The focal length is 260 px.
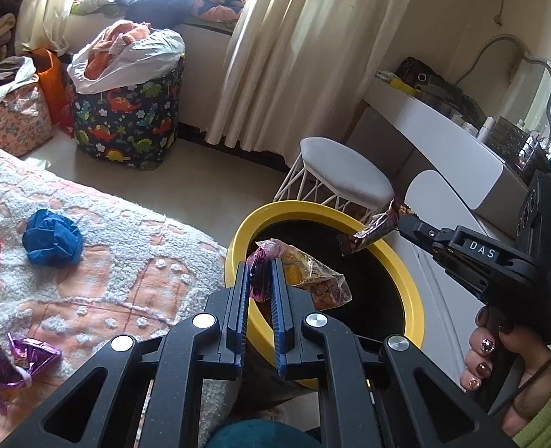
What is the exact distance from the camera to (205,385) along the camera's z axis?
19.2 centimetres

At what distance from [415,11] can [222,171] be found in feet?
4.252

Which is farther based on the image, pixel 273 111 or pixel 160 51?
pixel 273 111

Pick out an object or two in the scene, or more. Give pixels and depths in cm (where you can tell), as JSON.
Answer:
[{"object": "purple wrapper", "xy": [17, 357]}, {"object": "crumpled snack bag", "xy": [300, 271], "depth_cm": 13.1}, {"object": "yellow bin", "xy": [407, 274], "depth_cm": 34.6}, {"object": "bed", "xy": [119, 278], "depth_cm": 20.7}, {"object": "white stool", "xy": [342, 176], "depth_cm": 71.7}, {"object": "brown wrapper", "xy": [369, 233], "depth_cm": 22.4}]

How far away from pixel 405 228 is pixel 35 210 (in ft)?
1.226

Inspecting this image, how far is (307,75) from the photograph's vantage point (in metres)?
1.050

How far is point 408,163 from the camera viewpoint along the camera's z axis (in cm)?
130.2

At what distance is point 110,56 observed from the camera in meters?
0.671

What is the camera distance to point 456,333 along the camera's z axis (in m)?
0.419

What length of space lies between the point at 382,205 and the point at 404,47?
90.2 centimetres

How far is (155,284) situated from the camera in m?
0.221

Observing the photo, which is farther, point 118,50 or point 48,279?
point 118,50

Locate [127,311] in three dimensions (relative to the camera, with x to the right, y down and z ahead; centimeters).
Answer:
(-12.4, 7.7, 19.0)

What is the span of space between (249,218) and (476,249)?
9.20 inches

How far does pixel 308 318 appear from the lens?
0.268 feet

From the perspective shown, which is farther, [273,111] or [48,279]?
[273,111]

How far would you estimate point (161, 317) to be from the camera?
0.201 meters

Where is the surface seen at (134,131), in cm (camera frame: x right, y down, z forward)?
(-55.0, -35.7, 87.7)
